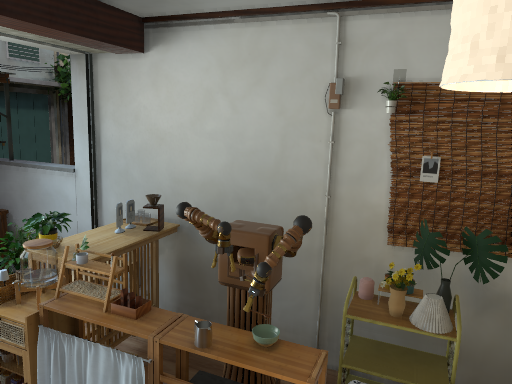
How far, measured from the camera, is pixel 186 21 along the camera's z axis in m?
3.180

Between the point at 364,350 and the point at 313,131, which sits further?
the point at 313,131

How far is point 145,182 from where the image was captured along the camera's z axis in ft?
11.740

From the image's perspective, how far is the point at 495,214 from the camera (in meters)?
2.512

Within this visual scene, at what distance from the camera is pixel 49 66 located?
42.302 feet

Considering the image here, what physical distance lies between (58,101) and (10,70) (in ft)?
5.983

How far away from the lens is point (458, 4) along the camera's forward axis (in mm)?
1054

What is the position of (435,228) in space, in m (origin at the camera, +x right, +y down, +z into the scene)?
(1.218, 0.248, 2.683)

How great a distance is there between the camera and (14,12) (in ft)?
7.558

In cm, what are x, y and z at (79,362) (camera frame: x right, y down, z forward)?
(-94.0, 90.8, 210.6)

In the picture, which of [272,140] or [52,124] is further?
[52,124]

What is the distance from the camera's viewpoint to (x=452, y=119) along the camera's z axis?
2532 mm

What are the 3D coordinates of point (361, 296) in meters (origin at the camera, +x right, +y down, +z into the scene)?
(0.675, 0.669, 2.531)

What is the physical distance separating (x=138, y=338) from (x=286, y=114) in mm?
2308

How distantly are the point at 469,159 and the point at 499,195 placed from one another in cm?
28.9

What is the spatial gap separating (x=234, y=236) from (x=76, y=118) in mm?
2408

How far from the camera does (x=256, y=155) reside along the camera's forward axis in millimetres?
3116

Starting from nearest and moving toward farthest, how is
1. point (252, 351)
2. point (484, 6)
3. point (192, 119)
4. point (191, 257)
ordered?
point (484, 6)
point (252, 351)
point (192, 119)
point (191, 257)

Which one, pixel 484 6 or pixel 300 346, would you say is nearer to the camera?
pixel 484 6

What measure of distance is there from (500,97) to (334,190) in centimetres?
118.5

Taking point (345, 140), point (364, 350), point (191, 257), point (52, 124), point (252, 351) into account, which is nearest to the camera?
point (252, 351)

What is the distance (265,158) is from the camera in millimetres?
3090

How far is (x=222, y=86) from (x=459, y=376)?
2744mm
